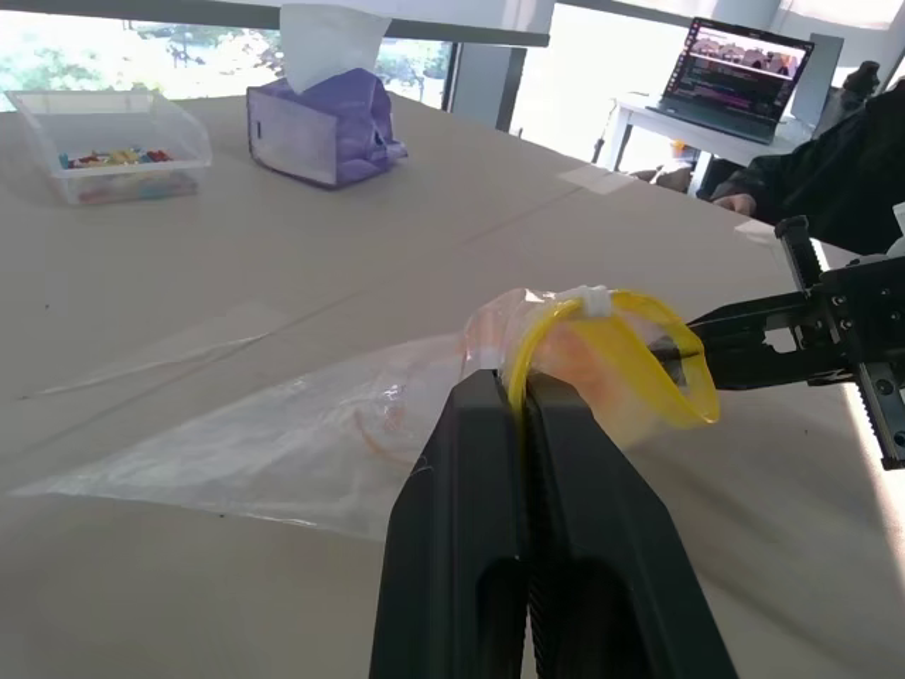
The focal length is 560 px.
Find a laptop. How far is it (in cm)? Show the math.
Pixel: (737, 74)
Edges: (678, 60), (790, 94)
Size in the image = sqrt((790 - 678)^2 + (94 - 60)^2) = 117 px
True size: about 28.6 cm
Distance = focal length * true size / size in the image = 560 * 28.6 / 117 = 136.9 cm
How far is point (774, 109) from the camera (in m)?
1.392
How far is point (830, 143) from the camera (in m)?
0.939
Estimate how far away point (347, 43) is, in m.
0.463
